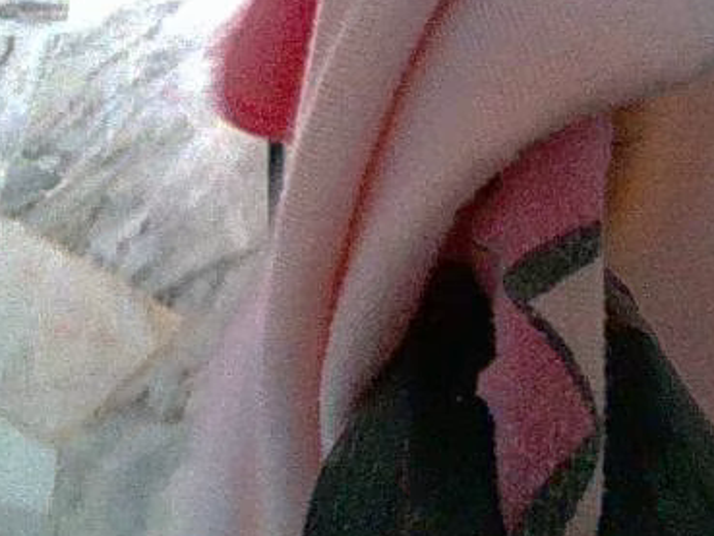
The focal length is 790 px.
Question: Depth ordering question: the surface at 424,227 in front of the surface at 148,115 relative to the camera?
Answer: yes

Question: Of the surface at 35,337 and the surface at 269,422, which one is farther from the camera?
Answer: the surface at 35,337

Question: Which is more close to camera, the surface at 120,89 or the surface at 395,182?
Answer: the surface at 395,182

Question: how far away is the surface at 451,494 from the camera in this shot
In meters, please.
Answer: 0.059 m

